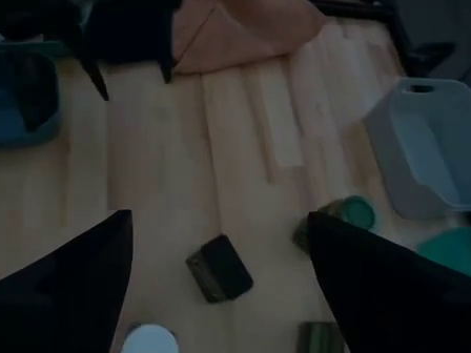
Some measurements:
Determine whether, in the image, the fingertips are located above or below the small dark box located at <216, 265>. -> Above.
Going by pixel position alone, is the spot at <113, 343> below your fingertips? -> Yes.
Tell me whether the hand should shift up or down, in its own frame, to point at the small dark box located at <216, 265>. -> Down.
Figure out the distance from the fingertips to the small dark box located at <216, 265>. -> Around 22.9 cm.
